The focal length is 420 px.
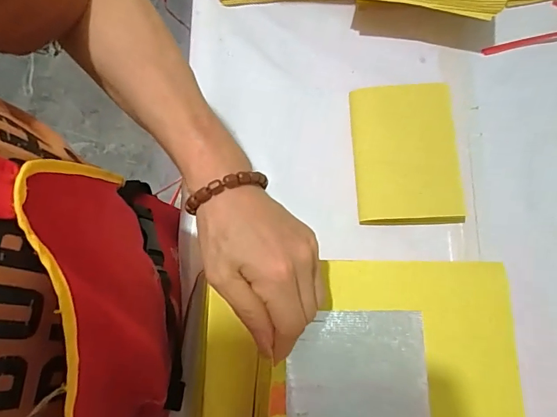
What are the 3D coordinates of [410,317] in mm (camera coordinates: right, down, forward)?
(98, 81, 309)

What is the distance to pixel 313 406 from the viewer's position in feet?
0.96

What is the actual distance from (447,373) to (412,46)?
15.02 inches

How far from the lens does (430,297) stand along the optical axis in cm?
31.6

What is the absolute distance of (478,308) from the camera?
316 mm

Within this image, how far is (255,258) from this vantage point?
23.7 cm

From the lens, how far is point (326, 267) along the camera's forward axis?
0.32 meters

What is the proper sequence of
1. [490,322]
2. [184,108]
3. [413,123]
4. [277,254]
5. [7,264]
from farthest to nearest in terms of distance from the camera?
[413,123], [490,322], [184,108], [277,254], [7,264]

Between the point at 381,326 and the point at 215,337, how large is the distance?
0.12 meters

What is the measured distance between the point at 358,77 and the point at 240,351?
0.35 meters

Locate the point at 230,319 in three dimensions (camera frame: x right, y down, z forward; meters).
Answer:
(-0.034, 0.080, 0.298)

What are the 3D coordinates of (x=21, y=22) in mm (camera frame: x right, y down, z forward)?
(-148, -107, 241)

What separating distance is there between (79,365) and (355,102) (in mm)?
397

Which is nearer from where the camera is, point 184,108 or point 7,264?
point 7,264

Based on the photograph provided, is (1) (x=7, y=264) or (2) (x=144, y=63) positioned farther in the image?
(2) (x=144, y=63)

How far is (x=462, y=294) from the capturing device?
1.043 ft

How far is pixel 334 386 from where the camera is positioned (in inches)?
11.75

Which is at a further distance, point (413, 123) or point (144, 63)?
point (413, 123)

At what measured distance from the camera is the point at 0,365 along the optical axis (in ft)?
0.54

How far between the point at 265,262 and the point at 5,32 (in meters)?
0.20

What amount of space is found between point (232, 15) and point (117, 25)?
26.9 centimetres

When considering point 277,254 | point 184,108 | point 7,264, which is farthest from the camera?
point 184,108

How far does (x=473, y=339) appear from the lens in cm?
31.1
